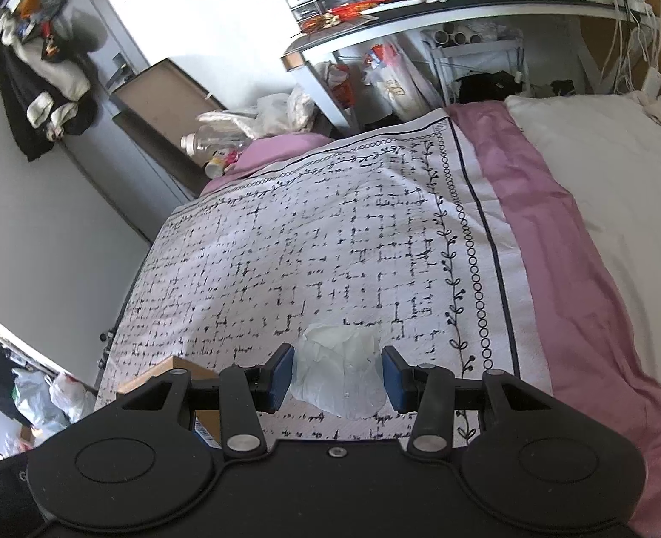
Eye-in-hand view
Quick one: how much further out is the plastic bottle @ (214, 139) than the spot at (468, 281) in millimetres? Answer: 550 mm
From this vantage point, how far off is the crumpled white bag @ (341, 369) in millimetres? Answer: 124 mm
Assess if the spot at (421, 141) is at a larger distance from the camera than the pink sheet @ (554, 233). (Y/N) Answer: Y
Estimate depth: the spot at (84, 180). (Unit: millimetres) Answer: 1289 mm
